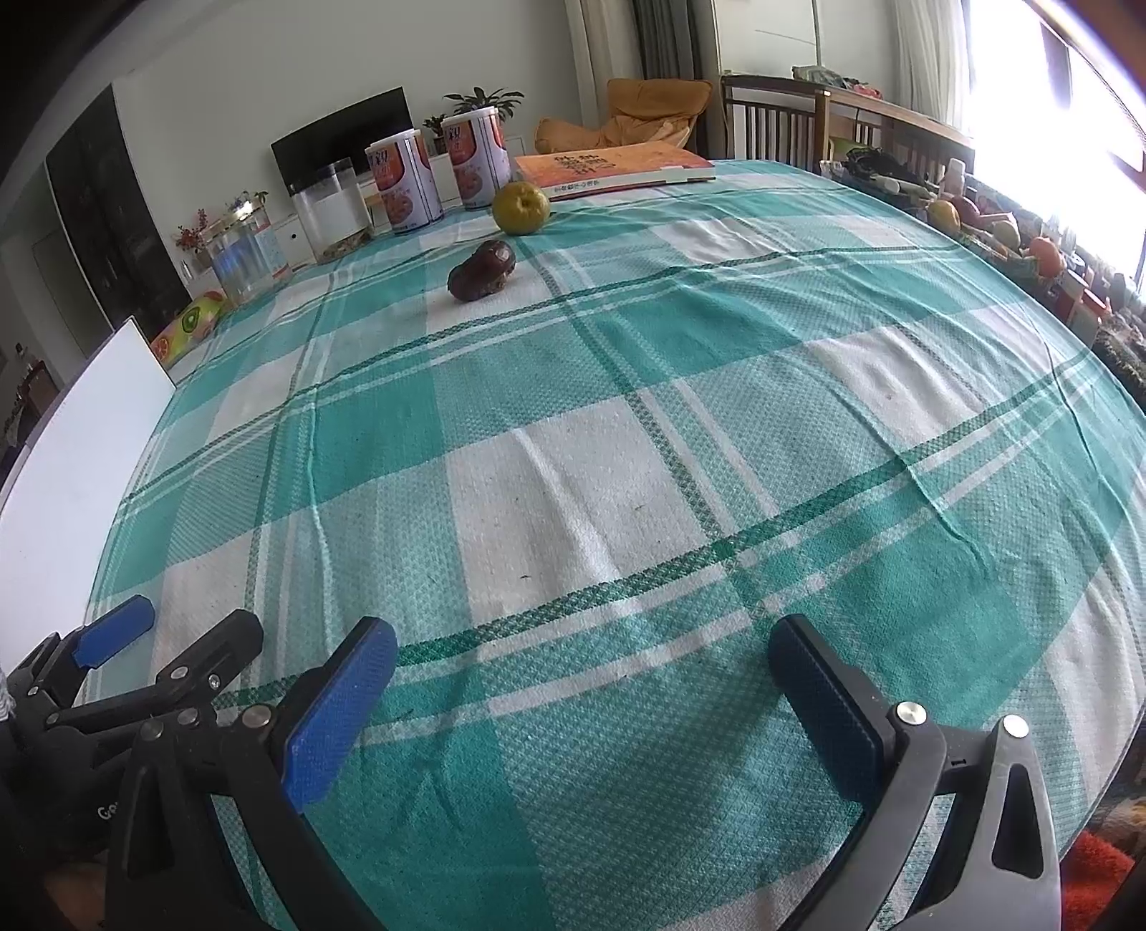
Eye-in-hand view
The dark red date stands three centimetres high.
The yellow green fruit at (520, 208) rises four centimetres from the table.
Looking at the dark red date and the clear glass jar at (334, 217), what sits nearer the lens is the dark red date.
